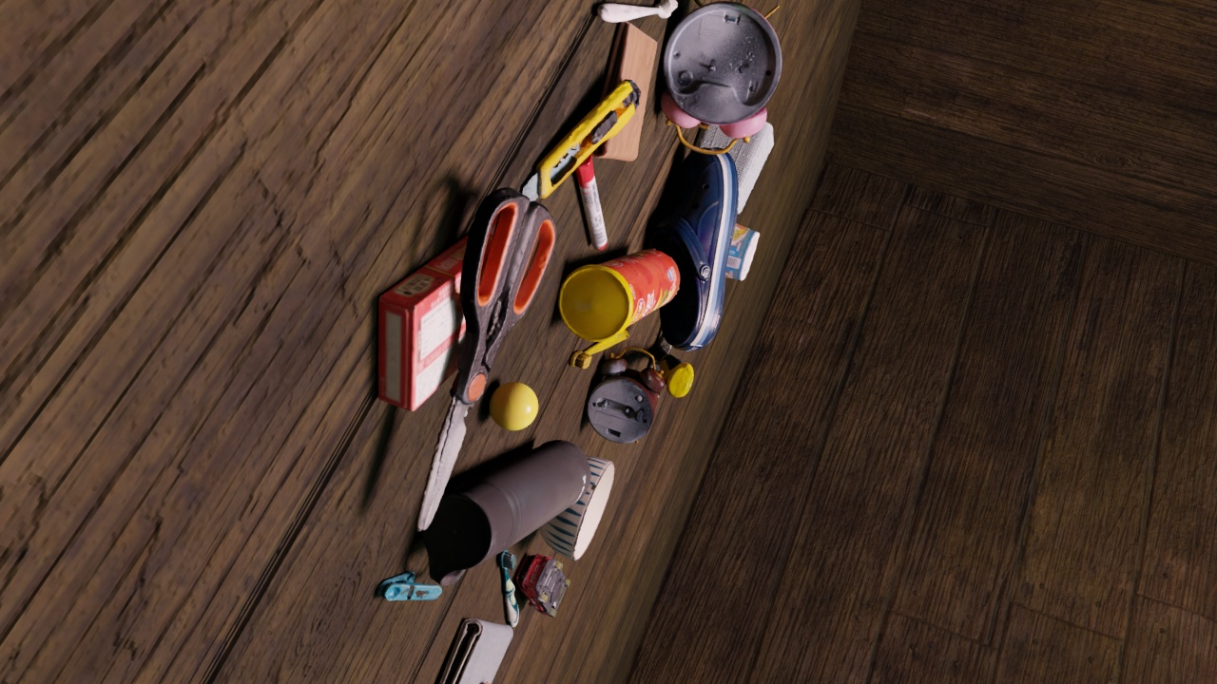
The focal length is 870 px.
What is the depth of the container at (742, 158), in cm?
116.5
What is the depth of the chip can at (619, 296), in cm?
89.4
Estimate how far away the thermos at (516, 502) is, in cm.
77.2
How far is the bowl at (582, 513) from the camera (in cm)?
97.5
